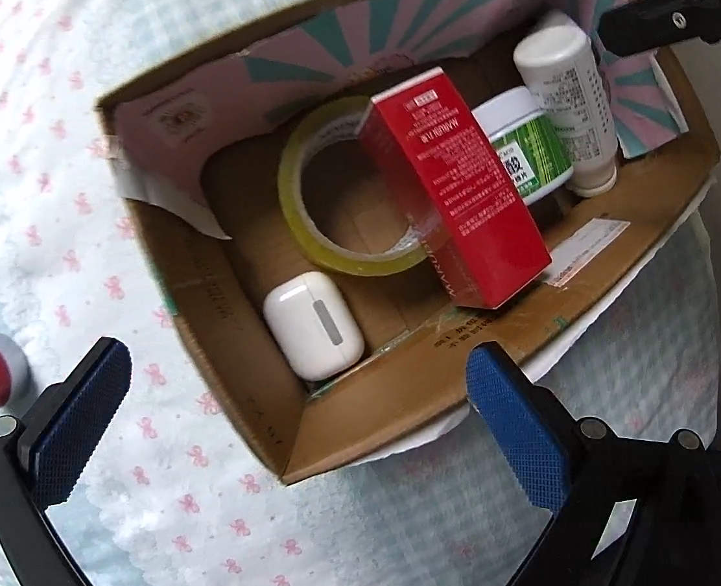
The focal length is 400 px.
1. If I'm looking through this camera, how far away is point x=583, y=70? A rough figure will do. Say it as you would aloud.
Eighteen centimetres.
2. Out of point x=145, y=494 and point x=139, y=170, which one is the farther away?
Point x=145, y=494.
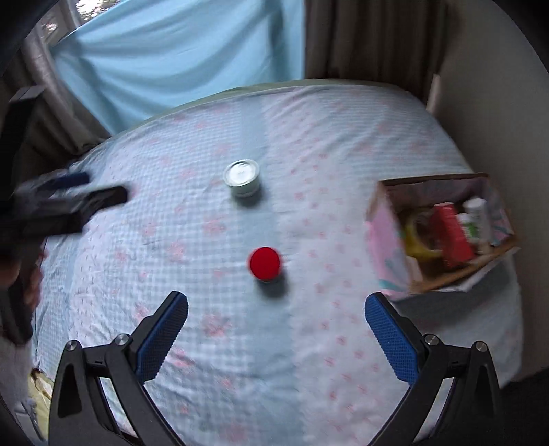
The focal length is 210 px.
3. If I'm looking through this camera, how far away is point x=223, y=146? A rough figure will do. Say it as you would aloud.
Forty-eight centimetres.
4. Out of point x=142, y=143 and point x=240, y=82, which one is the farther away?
Point x=240, y=82.
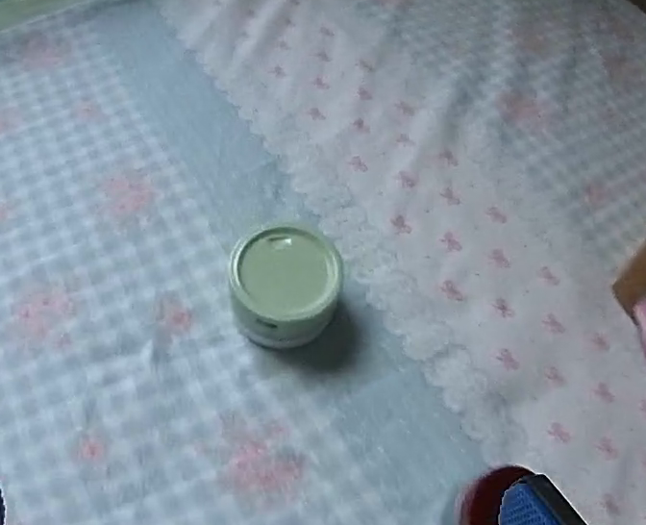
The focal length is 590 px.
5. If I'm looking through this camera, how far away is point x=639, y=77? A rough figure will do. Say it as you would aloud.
Fifty-nine centimetres.
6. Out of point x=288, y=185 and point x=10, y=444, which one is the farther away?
Point x=288, y=185.
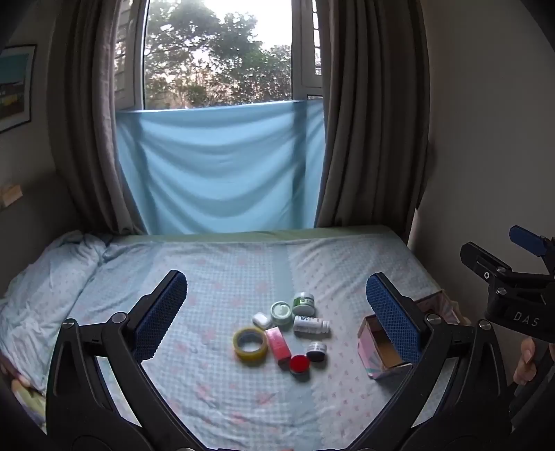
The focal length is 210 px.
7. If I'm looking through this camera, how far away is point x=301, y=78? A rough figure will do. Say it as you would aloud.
One hundred thirteen centimetres.
